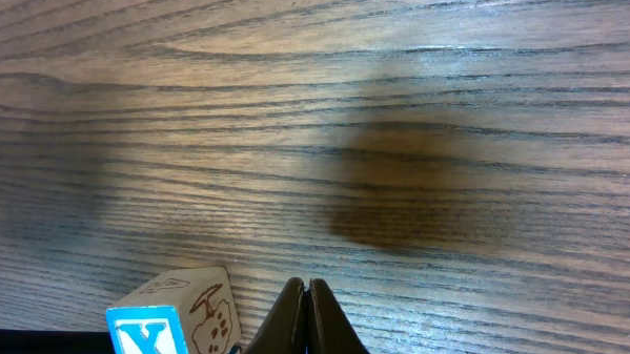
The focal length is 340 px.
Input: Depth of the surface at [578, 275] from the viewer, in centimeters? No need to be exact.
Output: 10 centimeters
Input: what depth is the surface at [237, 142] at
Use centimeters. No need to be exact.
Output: 12 centimeters
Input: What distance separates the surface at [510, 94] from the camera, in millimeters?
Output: 98 millimeters
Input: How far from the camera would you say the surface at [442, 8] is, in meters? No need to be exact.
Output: 0.10 meters
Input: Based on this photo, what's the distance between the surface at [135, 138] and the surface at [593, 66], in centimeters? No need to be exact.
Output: 15 centimeters
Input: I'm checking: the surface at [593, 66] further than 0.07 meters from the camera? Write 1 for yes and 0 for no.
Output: 1
